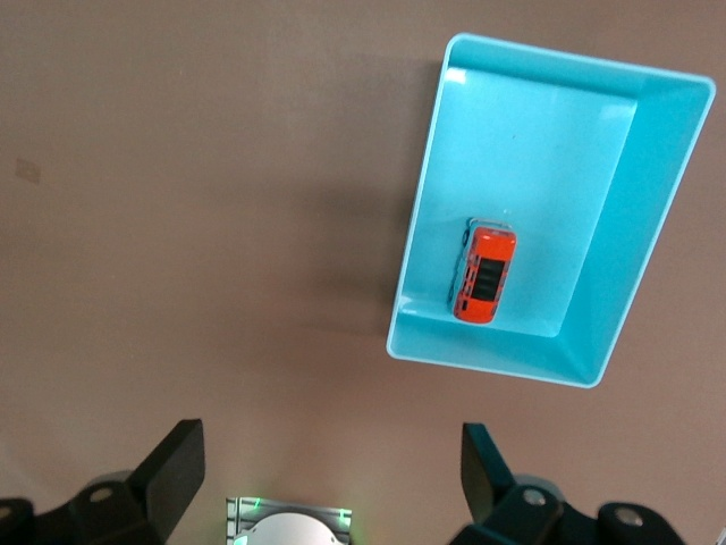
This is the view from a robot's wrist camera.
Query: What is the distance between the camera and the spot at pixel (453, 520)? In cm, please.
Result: 67.6
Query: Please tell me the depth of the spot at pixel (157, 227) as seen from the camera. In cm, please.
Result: 53.9
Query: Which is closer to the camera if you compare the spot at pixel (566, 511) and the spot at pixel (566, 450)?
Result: spot at pixel (566, 511)
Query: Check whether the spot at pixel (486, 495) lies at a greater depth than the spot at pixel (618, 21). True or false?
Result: False
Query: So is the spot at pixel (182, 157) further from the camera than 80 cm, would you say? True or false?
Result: False
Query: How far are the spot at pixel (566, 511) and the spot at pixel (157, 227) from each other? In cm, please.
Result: 54.3
